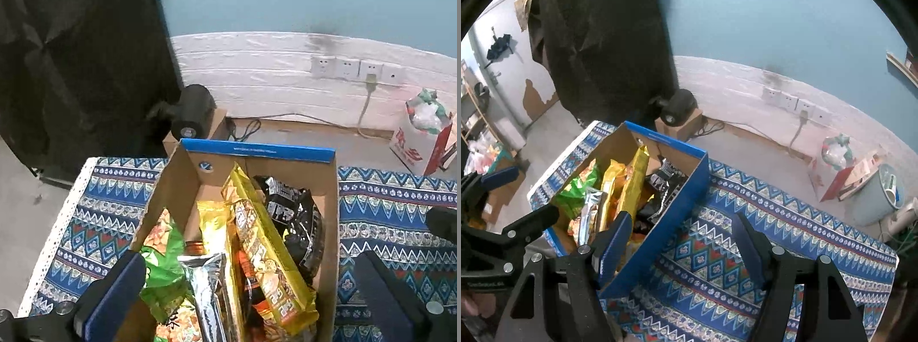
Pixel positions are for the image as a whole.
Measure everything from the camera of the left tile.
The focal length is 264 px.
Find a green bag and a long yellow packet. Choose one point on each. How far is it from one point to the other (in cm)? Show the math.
Green bag: pixel (162, 266), depth: about 26.5 cm
Long yellow packet: pixel (268, 257), depth: about 25.3 cm
Difference in the image plane: about 11.4 cm
Depth difference = 26.5 - 25.3 = 1.2 cm
Distance = sqrt(difference in the image plane^2 + depth difference^2) = sqrt(11.4^2 + 1.2^2) = 11.5 cm
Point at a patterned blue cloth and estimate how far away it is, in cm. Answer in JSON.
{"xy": [401, 215], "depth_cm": 38.0}
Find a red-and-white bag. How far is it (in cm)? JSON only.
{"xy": [417, 146], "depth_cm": 73.2}
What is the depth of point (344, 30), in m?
0.702
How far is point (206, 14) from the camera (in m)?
0.743
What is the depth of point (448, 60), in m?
0.654
